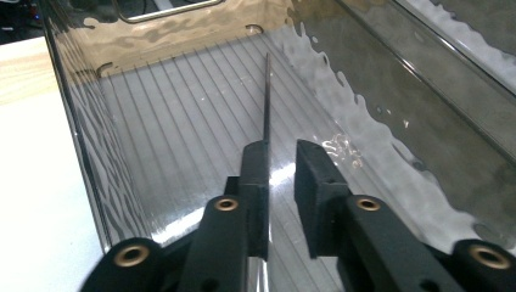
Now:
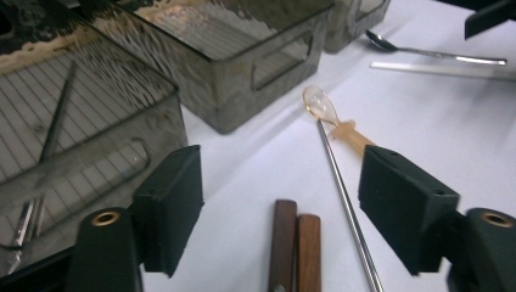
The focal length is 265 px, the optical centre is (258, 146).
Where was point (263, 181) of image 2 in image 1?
out of view
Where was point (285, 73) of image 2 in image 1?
out of view
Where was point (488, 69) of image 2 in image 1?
out of view
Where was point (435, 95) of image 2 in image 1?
out of view
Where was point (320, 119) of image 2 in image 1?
out of view
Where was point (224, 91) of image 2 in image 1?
out of view
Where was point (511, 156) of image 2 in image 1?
out of view
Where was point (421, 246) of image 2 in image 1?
on the gripper
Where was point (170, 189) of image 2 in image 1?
on the gripper
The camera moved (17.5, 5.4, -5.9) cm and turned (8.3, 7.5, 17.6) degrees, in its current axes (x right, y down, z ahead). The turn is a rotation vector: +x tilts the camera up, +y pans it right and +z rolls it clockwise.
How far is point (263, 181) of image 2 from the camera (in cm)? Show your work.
Match in image 1: out of view, so can't triangulate
Depth ≈ 21.1 cm
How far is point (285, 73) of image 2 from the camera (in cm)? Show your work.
Match in image 1: out of view, so can't triangulate
Depth ≈ 25.3 cm
